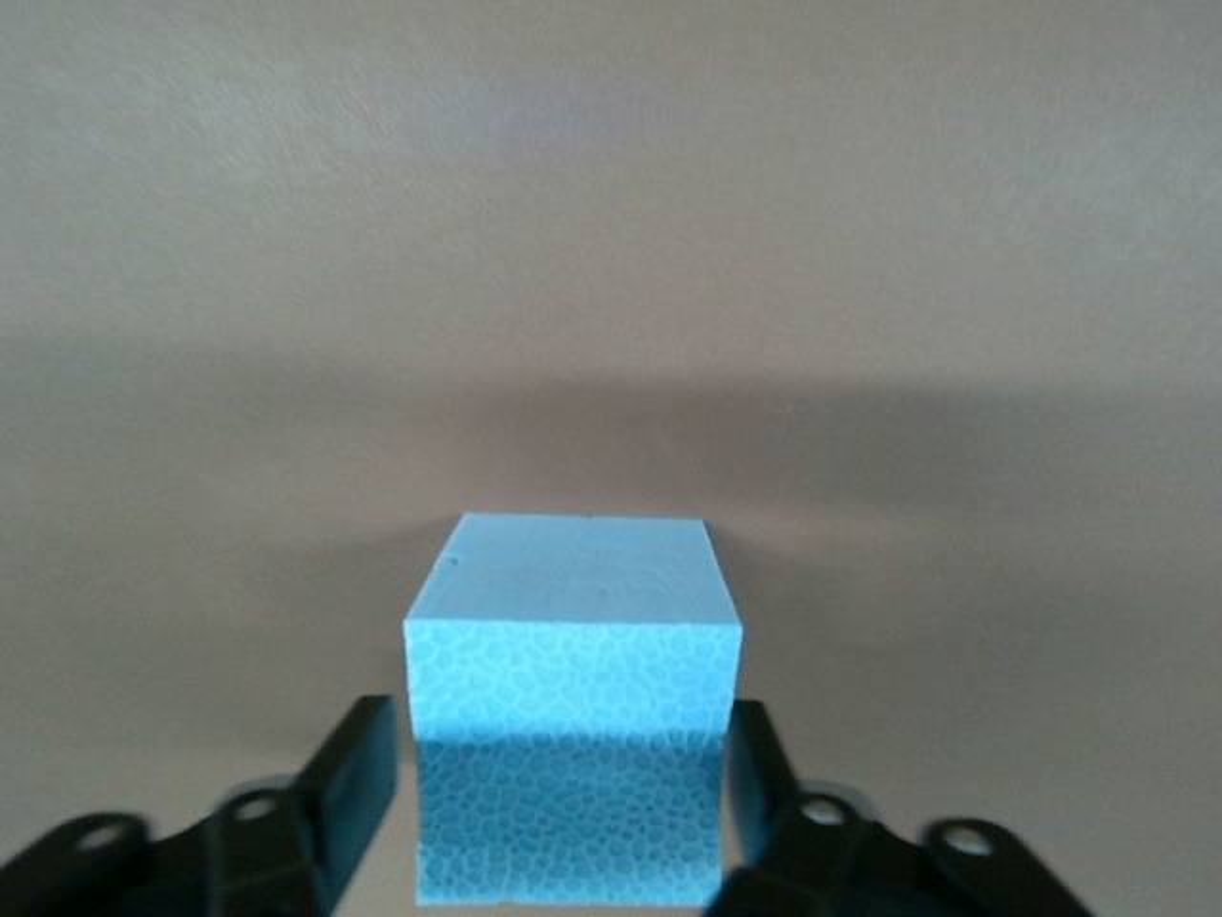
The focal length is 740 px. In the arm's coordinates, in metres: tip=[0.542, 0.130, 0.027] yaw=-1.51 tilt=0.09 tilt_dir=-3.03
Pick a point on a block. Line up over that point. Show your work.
Block: at (571, 736)
Spot straight below the gripper: (567, 730)
Gap right in the image ≈ 0.003 m
Gap up in the image ≈ 0.014 m
Image right, in the arm's axes = (cos(yaw), sin(yaw)) = (cos(-1.51), sin(-1.51)) = (0.061, -0.998)
Image up, in the arm's axes = (-sin(yaw), cos(yaw)) = (0.998, 0.061)
Move = gap right × image right + gap up × image up = 0.003 × (0.061, -0.998) + 0.014 × (0.998, 0.061) = (0.014, -0.002) m
Target = tip + move = (0.542, 0.130) + (0.014, -0.002) = (0.556, 0.128) m
Length of the move = √(0.014² + (-0.002)²) = 0.014 m
Already lined up (within 0.02 m)? 0.014 < 0.02, so yes
